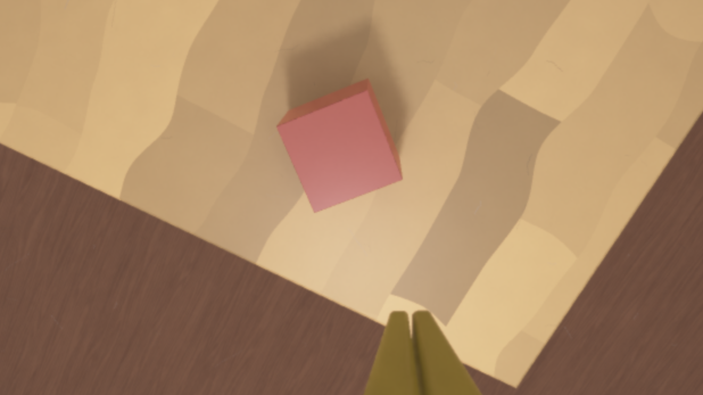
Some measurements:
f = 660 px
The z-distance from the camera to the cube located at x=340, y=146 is 30.2 centimetres.
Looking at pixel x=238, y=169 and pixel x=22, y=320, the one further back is pixel x=22, y=320.
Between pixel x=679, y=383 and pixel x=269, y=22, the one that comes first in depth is pixel x=269, y=22.
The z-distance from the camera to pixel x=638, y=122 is 33.9 centimetres.
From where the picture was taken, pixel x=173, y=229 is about 102.8 centimetres away.
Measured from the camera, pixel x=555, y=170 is 34.8 centimetres away.
